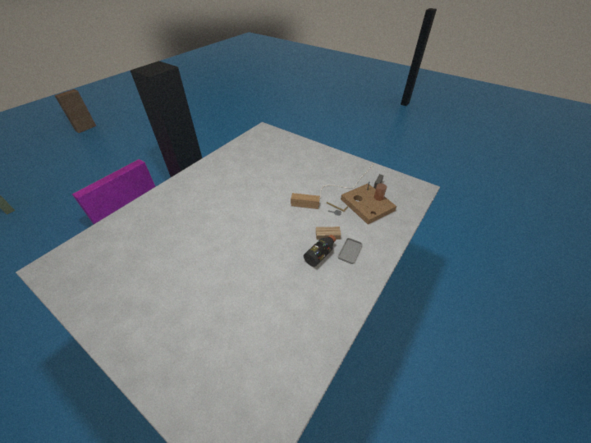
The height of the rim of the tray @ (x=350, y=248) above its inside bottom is 0.8 cm.
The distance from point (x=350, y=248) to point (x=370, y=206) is 22.3 cm.
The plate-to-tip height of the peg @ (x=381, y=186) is 6.0 cm.
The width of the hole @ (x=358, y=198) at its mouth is 3.8 cm.
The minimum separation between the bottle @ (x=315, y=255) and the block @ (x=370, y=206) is 17.3 cm.
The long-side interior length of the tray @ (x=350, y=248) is 9.7 cm.
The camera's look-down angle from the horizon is 46 deg.
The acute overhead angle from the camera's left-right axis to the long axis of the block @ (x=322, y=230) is 2 deg.
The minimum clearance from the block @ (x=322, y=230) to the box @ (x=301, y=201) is 12.2 cm.
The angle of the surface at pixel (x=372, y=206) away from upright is 90 deg.
